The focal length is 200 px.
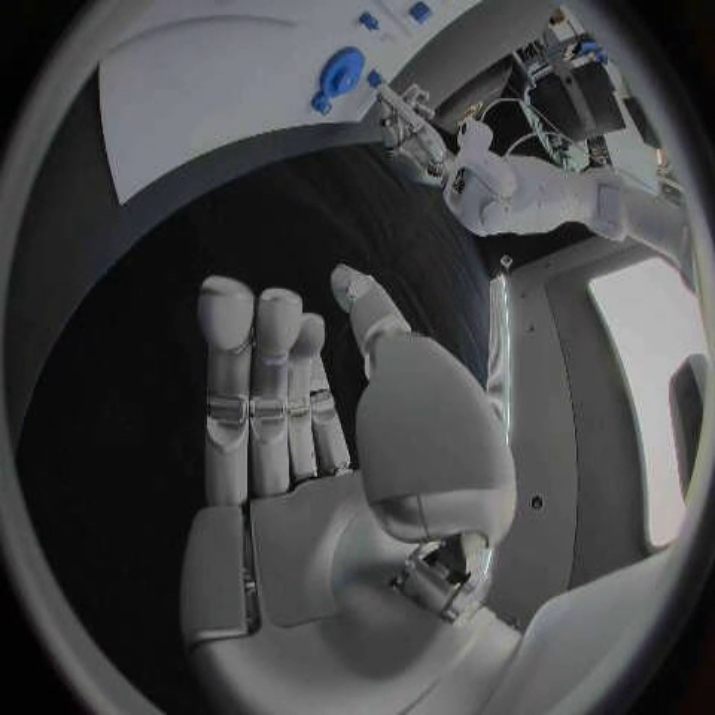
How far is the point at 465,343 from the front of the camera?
1386 mm

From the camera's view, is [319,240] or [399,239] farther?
[399,239]

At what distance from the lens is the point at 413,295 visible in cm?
95.2

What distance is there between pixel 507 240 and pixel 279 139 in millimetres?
2683

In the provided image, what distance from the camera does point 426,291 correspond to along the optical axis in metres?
1.042

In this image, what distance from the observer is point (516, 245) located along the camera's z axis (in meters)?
1.800

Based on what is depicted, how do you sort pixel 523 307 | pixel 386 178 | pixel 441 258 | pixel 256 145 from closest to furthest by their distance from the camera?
pixel 256 145 < pixel 386 178 < pixel 441 258 < pixel 523 307

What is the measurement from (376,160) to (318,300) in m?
0.737

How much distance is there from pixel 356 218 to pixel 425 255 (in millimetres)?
526

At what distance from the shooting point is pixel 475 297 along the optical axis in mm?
1655

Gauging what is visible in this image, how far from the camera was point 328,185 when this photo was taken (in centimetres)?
64.1

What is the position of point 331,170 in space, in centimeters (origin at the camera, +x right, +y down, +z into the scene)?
(-8.0, -57.9, 65.2)

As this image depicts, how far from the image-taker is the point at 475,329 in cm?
158.7

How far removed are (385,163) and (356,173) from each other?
0.932 feet

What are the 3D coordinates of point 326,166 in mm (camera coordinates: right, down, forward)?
(-96, -586, 637)

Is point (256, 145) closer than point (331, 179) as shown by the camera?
Yes

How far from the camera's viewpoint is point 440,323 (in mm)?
1122

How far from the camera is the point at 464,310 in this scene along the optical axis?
1411 millimetres

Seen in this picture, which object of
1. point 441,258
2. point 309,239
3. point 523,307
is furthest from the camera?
point 523,307

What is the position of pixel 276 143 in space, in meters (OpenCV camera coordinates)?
(-0.110, -0.248, 0.217)

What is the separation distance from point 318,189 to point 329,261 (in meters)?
0.222

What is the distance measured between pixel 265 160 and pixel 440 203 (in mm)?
1520

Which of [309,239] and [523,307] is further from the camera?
[523,307]
